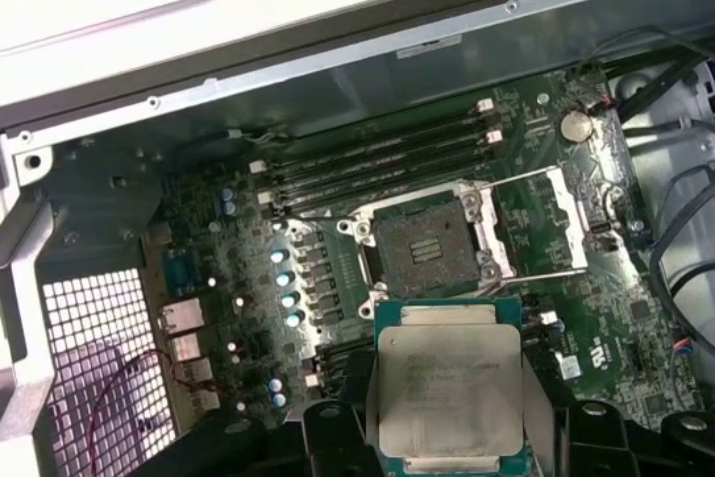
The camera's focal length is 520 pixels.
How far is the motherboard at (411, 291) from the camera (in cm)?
31.6
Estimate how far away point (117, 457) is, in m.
0.242
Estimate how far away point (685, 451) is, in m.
0.100
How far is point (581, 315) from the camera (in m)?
0.329
